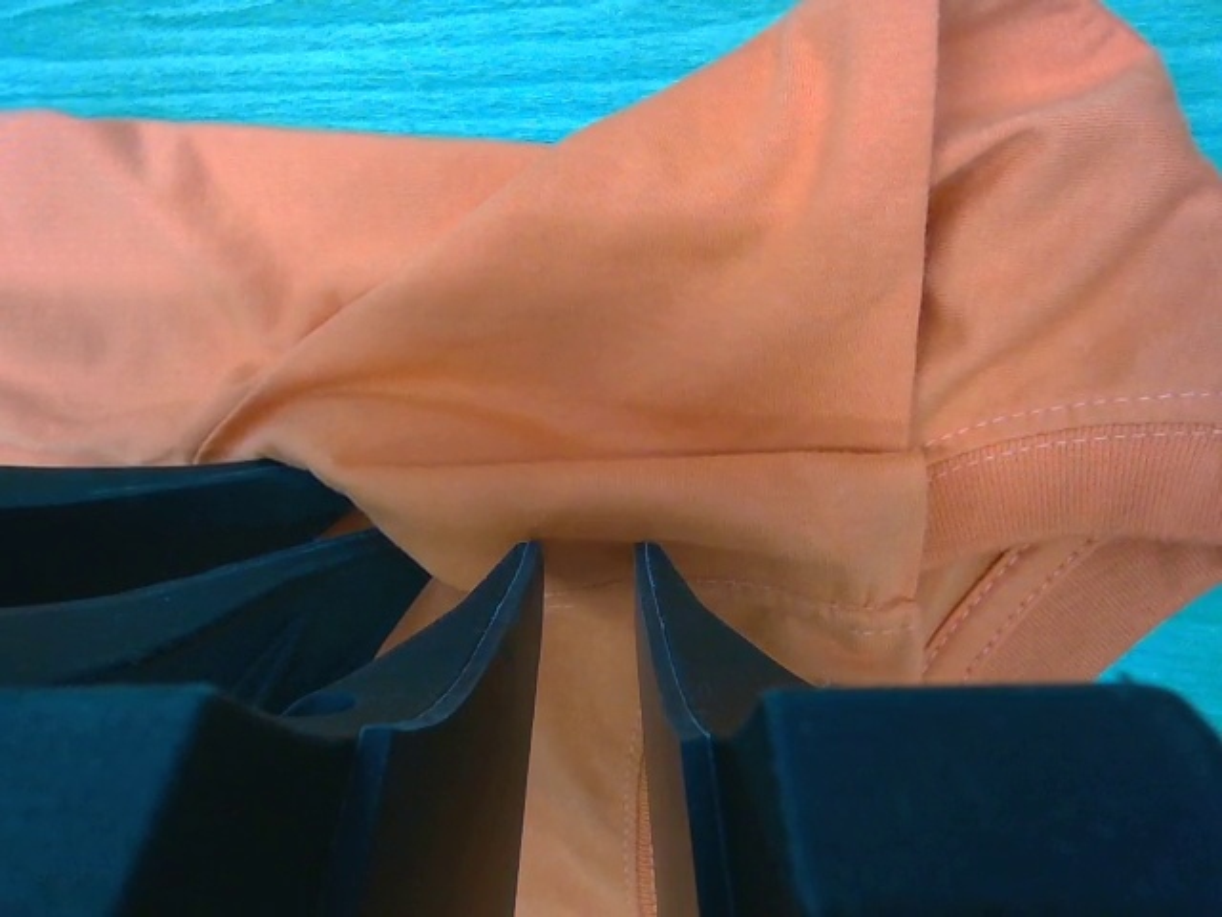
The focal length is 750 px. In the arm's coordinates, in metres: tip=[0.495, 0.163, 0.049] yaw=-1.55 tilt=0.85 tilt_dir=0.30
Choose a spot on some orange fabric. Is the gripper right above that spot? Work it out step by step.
Orange fabric: at (850, 323)
Going straight down, the gripper lands at: (602, 552)
Gap right in the picture ≈ 0.050 m
Gap up in the picture ≈ 0.045 m
Picture right, in the arm's axes = (cos(yaw), sin(yaw)) = (cos(-1.55), sin(-1.55)) = (0.021, -1.000)
Picture up, in the arm's axes = (-sin(yaw), cos(yaw)) = (1.000, 0.021)
Move = gap right × picture right + gap up × picture up = 0.050 × (0.021, -1.000) + 0.045 × (1.000, 0.021) = (0.046, -0.049) m
Goal = tip + move = (0.495, 0.163) + (0.046, -0.049) = (0.541, 0.114) m
Distance to move = √(0.046² + (-0.049)²) = 0.067 m
Lined up (within 0.02 m)? 0.067 ≥ 0.02, so no
